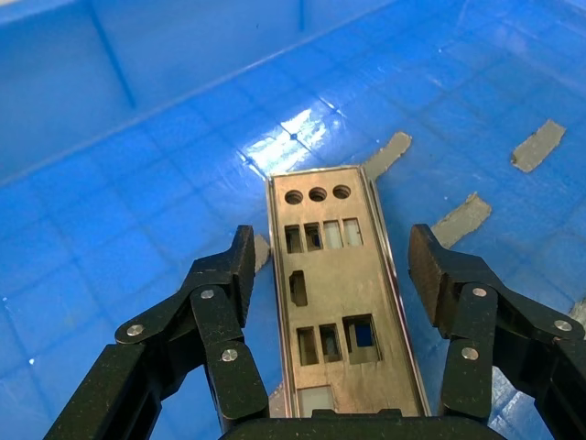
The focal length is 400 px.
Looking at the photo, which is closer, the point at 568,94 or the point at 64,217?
the point at 64,217

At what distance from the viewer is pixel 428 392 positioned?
14.9 cm

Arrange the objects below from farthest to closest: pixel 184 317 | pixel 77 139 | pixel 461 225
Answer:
pixel 77 139, pixel 461 225, pixel 184 317

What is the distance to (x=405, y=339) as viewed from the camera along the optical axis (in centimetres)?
14.6

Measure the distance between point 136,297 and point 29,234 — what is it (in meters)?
0.066

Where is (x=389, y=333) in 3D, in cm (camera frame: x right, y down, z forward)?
(3.6, 4.3, 14.8)

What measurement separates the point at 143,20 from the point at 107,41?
0.020 metres

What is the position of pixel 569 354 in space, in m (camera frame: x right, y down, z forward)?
(0.063, 0.031, 0.088)

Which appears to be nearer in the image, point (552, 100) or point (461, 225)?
point (461, 225)

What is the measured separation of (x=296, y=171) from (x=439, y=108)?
4.20 inches

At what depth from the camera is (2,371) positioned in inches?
6.09

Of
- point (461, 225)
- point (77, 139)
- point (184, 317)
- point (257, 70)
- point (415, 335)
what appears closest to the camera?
point (184, 317)

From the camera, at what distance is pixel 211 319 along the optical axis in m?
0.104

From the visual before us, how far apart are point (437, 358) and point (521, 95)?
0.180 meters

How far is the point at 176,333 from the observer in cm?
10.8

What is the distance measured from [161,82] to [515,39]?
9.55 inches

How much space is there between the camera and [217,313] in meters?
0.107

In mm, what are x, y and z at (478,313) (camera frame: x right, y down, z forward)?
(49, 24, 102)

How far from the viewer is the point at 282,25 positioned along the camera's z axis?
255 millimetres

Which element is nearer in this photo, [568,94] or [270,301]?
[270,301]

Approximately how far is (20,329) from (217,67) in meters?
0.173

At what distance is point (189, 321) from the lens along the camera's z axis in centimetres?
11.3

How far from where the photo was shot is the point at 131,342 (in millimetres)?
99
